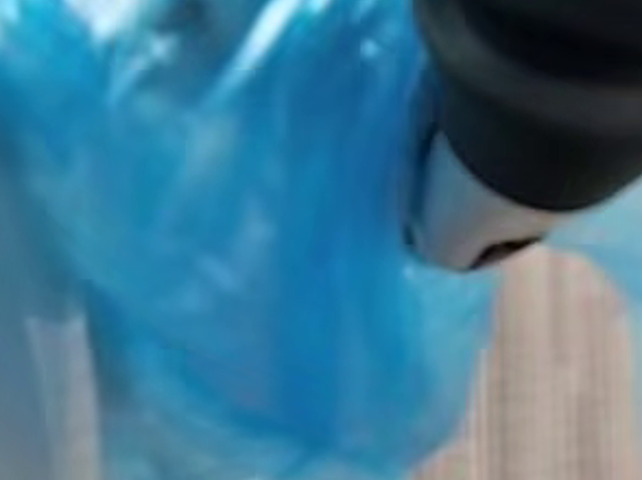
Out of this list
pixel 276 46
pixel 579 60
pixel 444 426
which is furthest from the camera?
pixel 444 426

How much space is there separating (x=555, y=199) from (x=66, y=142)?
0.084 m

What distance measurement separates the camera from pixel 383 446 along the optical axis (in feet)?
0.529

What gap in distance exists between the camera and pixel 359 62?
0.305 feet

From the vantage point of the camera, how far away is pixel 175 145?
107 mm

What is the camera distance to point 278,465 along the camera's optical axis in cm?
16.7

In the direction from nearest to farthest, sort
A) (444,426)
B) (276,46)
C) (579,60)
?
(579,60) < (276,46) < (444,426)

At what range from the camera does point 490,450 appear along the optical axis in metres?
0.764

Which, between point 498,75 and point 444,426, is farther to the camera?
point 444,426

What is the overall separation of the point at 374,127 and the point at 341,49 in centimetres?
1.3

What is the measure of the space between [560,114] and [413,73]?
38 millimetres

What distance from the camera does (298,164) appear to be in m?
0.105

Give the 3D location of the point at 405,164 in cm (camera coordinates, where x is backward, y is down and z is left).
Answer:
(-9.8, -1.2, -1.3)

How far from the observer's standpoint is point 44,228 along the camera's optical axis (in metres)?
0.148

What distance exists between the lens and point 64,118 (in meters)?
0.112

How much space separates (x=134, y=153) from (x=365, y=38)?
0.045 metres

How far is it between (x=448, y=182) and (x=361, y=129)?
2.3 cm

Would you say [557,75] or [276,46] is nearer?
[557,75]

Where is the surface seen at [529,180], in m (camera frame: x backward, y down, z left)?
(-0.069, -0.007, -0.022)

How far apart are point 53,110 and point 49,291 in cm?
6.4

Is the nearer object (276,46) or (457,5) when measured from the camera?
(457,5)

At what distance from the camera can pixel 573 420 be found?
0.841m

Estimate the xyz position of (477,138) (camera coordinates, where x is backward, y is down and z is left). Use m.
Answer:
(-0.067, -0.011, -0.016)
